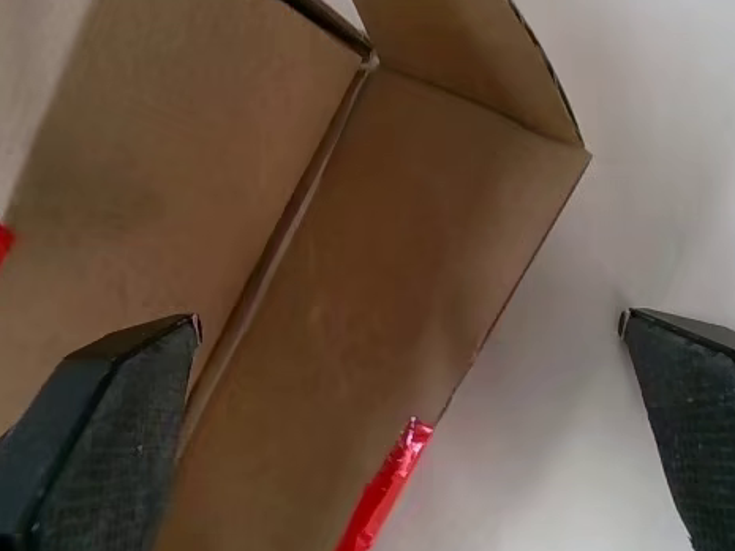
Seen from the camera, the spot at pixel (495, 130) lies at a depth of 103 millimetres.
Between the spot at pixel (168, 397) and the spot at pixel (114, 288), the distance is 28 millimetres.
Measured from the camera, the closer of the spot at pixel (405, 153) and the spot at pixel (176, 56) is the spot at pixel (176, 56).
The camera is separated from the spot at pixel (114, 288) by 105 millimetres.
